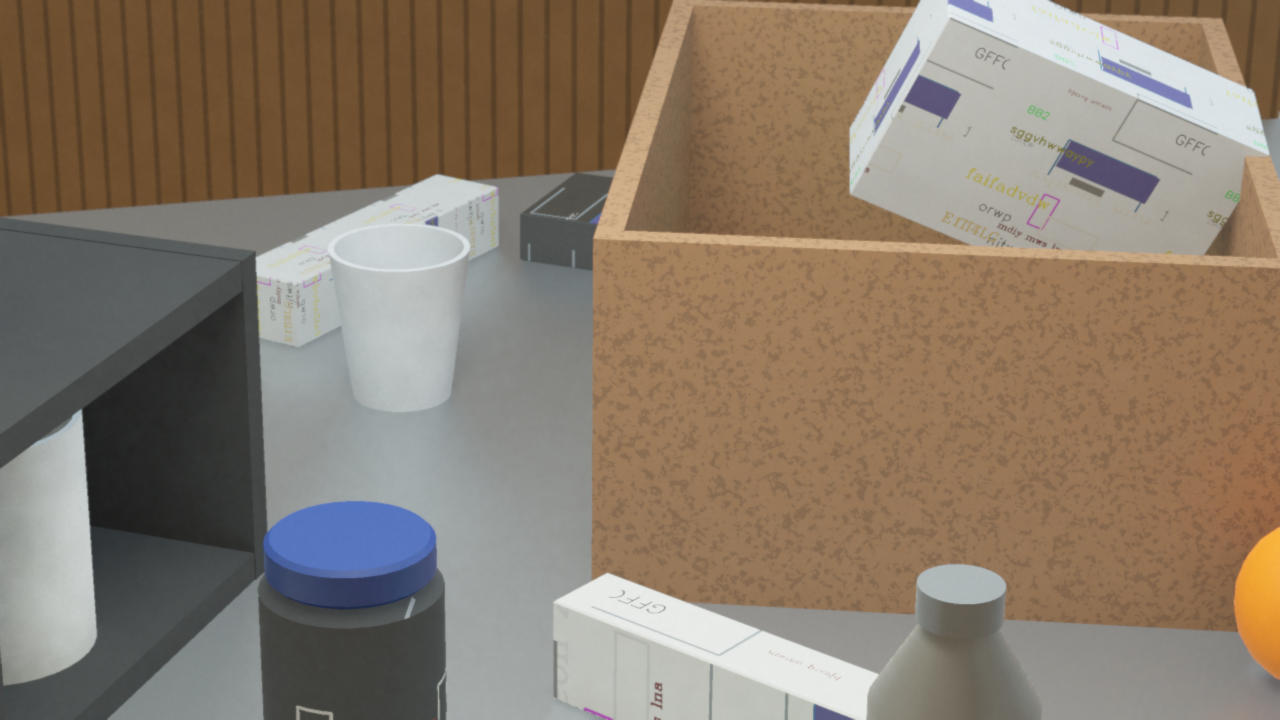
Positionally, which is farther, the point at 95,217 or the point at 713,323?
the point at 95,217

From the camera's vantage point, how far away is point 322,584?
0.981m

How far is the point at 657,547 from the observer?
49.54 inches

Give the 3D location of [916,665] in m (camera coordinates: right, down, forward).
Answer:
(0.093, 0.103, 0.958)

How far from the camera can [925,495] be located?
4.057ft

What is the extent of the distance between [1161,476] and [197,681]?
0.420 m

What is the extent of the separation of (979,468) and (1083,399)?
0.179 ft

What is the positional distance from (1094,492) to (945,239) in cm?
39.4

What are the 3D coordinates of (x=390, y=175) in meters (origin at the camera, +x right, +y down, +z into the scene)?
(-0.342, -0.253, 3.901)

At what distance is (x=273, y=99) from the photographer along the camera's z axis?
12.751ft

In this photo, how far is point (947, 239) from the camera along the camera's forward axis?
1.601 meters

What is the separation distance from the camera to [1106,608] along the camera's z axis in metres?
1.248

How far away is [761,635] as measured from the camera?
3.739 feet

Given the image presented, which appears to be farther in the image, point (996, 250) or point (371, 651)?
point (996, 250)

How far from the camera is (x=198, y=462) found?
1271 millimetres

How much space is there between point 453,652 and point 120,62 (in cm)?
280.5

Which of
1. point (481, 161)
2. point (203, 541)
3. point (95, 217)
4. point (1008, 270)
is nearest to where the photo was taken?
point (1008, 270)

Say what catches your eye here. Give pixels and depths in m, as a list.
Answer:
- box (1050, 133): 1.323 m
- jar (352, 616): 0.986 m
